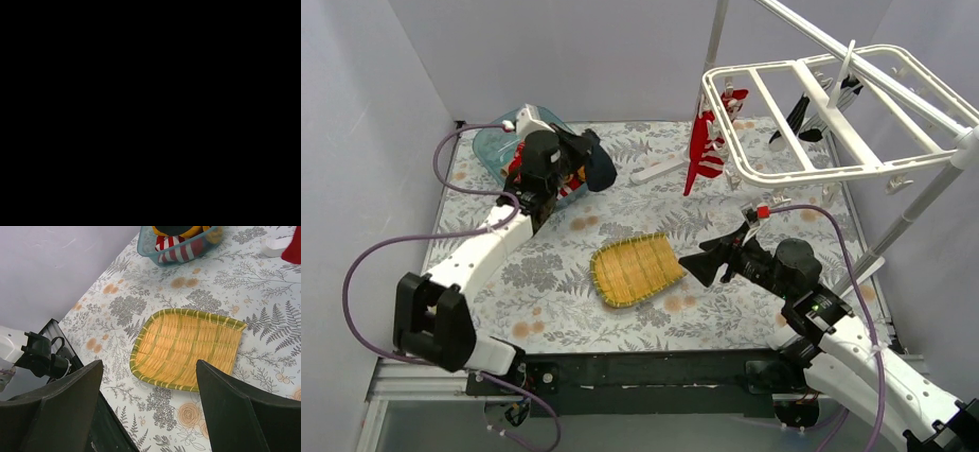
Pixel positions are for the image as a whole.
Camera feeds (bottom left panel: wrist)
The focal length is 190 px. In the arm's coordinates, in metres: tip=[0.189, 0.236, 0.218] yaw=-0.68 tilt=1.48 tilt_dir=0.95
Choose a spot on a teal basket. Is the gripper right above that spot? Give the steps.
Teal basket: pixel (181, 247)
Spot straight below the gripper: (212, 414)
Offset right in the picture: about 0.010 m (measured parallel to the ground, though from here the point appears left of the landing spot)
Offset up in the picture: about 0.366 m
Picture right, in the arm's axes = (cos(yaw), sin(yaw)) = (cos(-0.68), sin(-0.68)) = (0.778, -0.629)
Picture up, in the arm's axes = (-sin(yaw), cos(yaw)) = (0.629, 0.778)
Move = offset right * picture right + offset up * picture up = 0.010 * (0.778, -0.629) + 0.366 * (0.629, 0.778) = (0.238, 0.278) m
New position = tip + move = (0.189, 0.236) + (0.238, 0.278) = (0.427, 0.514) m
Distance to move = sqrt(0.238^2 + 0.278^2) = 0.366 m
Lined up (within 0.02 m)? 0.366 >= 0.02, so no
